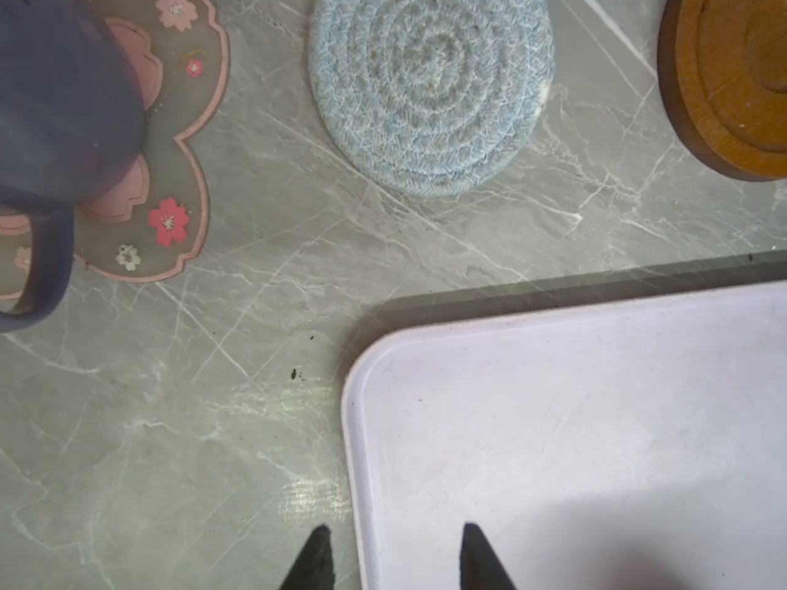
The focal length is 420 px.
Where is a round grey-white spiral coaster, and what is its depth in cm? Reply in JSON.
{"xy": [432, 67], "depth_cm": 17.7}
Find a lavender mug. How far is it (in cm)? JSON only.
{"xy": [7, 73], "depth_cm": 10.3}
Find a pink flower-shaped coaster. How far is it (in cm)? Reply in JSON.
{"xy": [166, 222], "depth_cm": 18.1}
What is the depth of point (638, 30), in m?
0.186
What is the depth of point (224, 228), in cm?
18.6
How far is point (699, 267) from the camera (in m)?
0.203
